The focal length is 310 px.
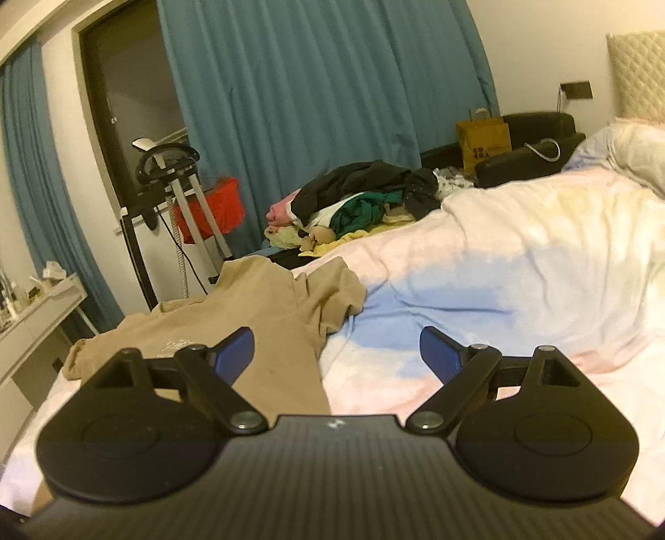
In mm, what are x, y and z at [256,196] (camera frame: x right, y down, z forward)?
(-409, -315, 1506)

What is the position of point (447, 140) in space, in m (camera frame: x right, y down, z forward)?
(0.627, -0.676, 1.596)

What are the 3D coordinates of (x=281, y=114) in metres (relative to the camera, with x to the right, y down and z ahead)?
(-0.279, -0.721, 1.405)

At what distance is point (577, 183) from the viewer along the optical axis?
541mm

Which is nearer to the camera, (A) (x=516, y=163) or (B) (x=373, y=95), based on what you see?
(A) (x=516, y=163)

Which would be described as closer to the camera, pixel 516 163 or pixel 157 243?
pixel 516 163

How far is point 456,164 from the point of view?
1611 millimetres

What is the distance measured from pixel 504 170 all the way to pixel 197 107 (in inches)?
54.74

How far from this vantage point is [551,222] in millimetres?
449

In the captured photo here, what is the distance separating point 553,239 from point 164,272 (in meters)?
1.775

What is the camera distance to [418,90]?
4.832 feet

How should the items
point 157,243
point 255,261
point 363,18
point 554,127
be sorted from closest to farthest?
point 255,261 < point 554,127 < point 363,18 < point 157,243

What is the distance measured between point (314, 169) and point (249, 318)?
4.013ft

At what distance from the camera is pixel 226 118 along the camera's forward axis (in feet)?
4.339

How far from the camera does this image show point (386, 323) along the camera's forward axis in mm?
404

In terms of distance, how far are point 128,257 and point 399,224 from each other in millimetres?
1513

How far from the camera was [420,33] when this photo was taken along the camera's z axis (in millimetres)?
1349

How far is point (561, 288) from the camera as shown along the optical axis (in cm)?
33.1

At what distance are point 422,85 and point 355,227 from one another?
96.7 centimetres

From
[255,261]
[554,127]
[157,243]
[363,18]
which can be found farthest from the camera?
[157,243]

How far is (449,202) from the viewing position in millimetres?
636

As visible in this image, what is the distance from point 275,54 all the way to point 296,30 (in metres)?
0.178

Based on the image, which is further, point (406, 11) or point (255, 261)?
point (406, 11)
